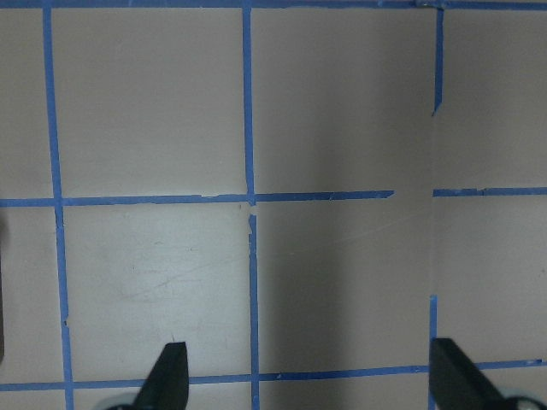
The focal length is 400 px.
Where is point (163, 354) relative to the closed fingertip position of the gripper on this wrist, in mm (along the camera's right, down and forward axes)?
(-51, -7, -25)

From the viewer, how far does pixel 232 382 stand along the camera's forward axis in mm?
522

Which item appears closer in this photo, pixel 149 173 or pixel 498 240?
pixel 149 173

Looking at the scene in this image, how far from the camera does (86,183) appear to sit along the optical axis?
1.607 ft

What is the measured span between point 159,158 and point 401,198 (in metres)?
0.312

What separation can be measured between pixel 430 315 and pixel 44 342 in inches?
19.75

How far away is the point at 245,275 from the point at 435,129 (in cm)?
30.7

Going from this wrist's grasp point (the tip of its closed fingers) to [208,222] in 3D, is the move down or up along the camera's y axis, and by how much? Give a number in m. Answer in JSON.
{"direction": "up", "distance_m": 0.037}

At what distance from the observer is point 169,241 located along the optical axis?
0.502 meters

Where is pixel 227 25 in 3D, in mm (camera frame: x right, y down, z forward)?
(-59, -221, 483)

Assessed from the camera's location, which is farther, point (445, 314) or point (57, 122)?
point (445, 314)

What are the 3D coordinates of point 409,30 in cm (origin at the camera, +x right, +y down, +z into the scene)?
(16.8, -22.1, 49.5)

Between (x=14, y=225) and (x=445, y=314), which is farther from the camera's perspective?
(x=445, y=314)

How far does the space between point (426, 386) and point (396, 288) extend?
0.476 ft

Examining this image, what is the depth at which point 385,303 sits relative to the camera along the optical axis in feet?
1.719

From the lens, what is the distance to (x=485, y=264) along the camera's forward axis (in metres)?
0.527

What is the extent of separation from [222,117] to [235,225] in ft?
0.445

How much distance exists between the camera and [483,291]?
1.740 ft

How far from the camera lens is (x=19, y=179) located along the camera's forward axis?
485 millimetres

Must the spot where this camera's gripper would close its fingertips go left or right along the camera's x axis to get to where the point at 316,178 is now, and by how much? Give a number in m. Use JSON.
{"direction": "right", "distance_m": 0.040}

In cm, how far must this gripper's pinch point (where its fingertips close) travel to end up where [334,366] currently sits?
40.4

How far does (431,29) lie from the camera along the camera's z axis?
497mm

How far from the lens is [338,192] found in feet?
1.668

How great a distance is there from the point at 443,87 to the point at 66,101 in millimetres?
468

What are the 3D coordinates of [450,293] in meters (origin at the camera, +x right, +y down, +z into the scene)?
(0.233, 0.116, 0.528)
